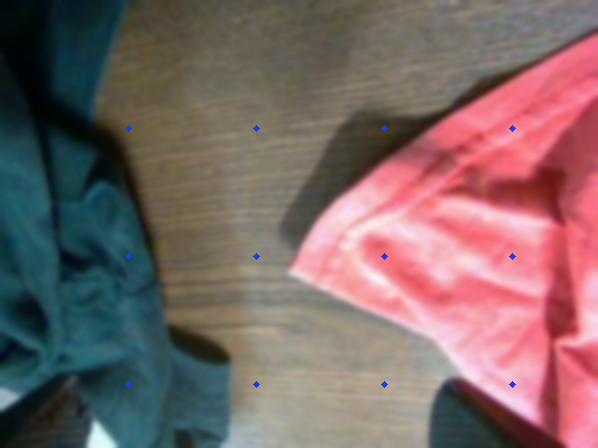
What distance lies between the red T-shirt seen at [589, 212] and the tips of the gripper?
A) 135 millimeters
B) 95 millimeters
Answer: B
